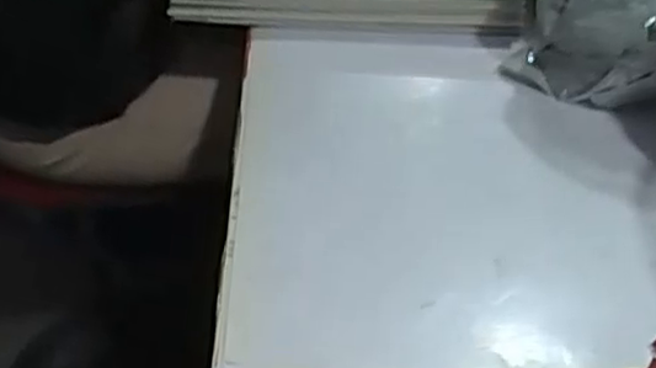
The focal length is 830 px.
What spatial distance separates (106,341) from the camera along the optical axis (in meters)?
1.458

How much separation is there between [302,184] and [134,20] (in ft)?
1.191

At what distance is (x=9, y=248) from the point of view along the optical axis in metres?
1.621

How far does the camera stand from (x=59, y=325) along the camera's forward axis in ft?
4.961

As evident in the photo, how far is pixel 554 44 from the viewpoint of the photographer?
791 mm

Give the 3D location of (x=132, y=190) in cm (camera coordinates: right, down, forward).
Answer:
(-22.7, 0.9, 104.5)

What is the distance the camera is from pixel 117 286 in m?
1.491

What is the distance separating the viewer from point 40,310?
155.1 centimetres

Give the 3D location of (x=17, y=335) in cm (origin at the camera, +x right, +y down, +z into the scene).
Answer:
(-52.7, 26.5, 154.2)

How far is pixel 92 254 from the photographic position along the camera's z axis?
154.6 cm

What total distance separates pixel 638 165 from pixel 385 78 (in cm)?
25.9

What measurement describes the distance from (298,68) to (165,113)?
216 mm

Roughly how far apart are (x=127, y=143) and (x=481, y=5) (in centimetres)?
43.7

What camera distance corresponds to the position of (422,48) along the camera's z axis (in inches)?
34.29

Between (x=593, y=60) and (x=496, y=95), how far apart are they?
99mm

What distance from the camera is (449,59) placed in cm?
84.2

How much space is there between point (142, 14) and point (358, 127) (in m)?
0.342

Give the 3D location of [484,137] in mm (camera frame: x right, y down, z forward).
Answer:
(138, -41, 723)
